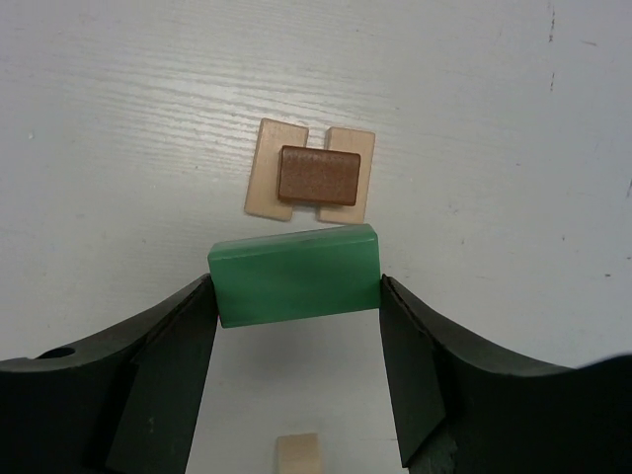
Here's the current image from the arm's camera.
the surface at (152, 76) distance from the surface at (530, 225) = 279 millimetres
camera depth of the surface at (152, 76) = 235 millimetres
the surface at (266, 392) → the surface at (207, 185) length = 150 millimetres
distance from the surface at (461, 424) to the surface at (275, 96) = 225 millimetres
the surface at (530, 225) vs the surface at (275, 96) nearer = the surface at (275, 96)
measured depth of the surface at (207, 185) = 249 millimetres
